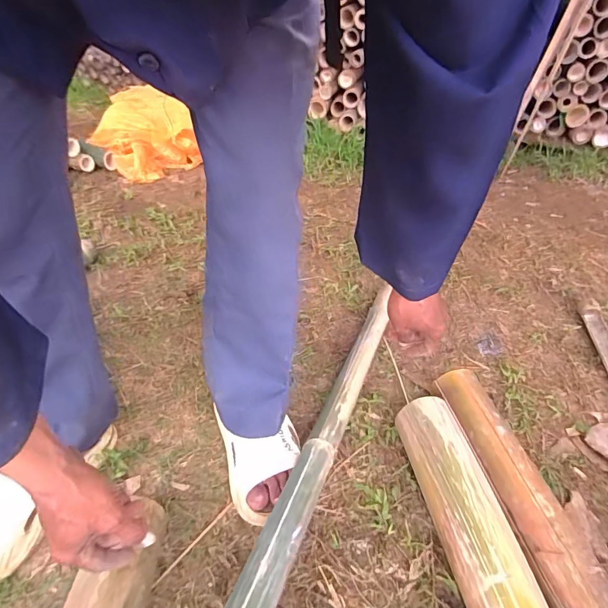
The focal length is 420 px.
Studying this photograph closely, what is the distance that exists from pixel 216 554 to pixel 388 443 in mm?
311

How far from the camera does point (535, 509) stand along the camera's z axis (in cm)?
53.2

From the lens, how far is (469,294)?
104.4 cm

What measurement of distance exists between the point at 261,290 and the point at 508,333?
0.690m

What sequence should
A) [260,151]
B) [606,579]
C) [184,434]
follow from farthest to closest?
[184,434] > [606,579] > [260,151]

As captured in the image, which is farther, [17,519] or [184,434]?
[184,434]

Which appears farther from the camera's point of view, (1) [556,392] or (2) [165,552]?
(1) [556,392]

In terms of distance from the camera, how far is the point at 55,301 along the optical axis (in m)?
0.484

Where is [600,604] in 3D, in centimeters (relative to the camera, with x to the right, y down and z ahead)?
(33.1, 33.5, 44.3)

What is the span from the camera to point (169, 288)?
0.987 meters

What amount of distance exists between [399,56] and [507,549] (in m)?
0.527

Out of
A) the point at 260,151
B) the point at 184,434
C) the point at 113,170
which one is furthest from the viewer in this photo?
the point at 113,170

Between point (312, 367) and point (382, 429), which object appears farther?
point (312, 367)

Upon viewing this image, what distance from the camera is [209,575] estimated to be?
531 millimetres

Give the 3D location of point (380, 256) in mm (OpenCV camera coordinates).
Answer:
(84, -51, 458)

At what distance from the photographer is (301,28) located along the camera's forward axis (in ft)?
1.244

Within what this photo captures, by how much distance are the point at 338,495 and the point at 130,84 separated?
2015mm

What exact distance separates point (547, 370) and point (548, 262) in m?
0.462

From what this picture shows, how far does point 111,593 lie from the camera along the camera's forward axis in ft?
1.357

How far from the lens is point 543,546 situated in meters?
0.499

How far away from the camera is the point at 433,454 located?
59.0 cm

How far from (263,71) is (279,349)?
32.1 centimetres

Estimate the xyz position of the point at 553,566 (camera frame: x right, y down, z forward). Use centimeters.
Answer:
(30.0, 31.6, 48.1)
